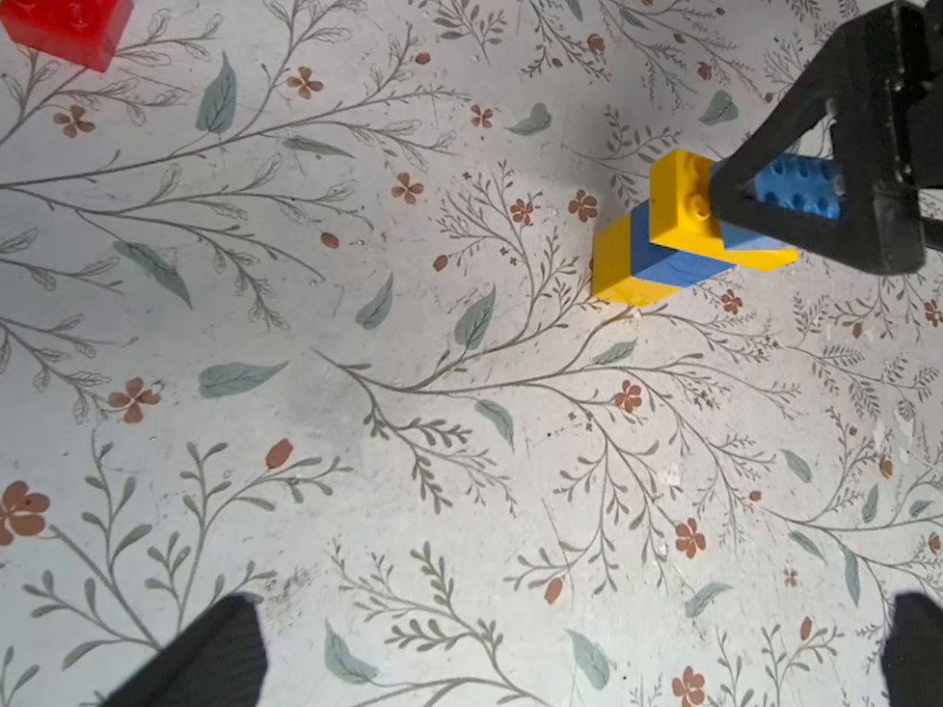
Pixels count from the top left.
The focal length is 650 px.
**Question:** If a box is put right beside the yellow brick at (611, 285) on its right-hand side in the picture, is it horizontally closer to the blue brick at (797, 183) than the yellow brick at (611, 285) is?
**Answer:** yes

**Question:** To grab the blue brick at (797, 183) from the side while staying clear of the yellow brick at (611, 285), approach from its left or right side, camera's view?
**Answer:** right

